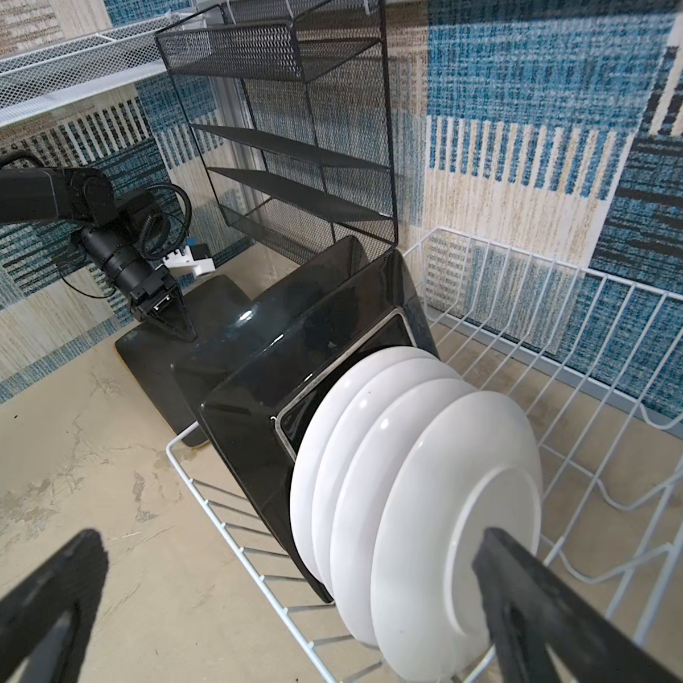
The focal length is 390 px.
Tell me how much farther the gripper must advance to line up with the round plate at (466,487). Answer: Something like 11.6 centimeters.
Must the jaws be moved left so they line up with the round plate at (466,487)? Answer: no
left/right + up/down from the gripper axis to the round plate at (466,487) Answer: It's 11.4 centimeters right and 10.3 centimeters down.
